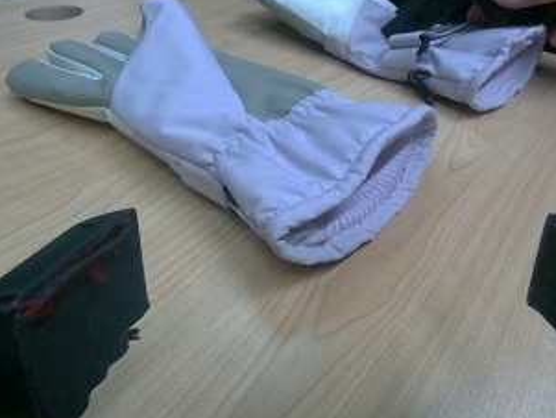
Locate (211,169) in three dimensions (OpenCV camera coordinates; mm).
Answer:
(-27, -16, 166)

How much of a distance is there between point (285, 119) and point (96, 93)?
106 millimetres

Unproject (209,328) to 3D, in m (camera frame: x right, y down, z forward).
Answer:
(-0.023, 0.041, 0.138)

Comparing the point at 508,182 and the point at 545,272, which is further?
the point at 508,182

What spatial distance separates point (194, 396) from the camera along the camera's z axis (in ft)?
0.39

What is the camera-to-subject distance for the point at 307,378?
0.12m

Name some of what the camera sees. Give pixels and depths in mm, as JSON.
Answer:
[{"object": "grey-palmed lilac glove", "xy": [278, 167], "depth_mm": 160}]

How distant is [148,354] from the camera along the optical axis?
130 mm

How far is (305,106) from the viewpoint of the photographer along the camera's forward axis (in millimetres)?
190

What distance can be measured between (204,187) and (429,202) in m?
0.11

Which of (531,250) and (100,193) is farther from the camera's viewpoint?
(100,193)

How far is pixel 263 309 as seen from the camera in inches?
5.65

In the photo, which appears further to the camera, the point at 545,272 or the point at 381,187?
the point at 381,187

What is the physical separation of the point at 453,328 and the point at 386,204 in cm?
5.9

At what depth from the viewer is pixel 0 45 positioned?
12.72 inches

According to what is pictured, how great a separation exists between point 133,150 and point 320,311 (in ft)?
0.45

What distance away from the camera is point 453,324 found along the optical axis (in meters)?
0.14

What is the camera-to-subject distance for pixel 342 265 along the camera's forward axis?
0.16 m
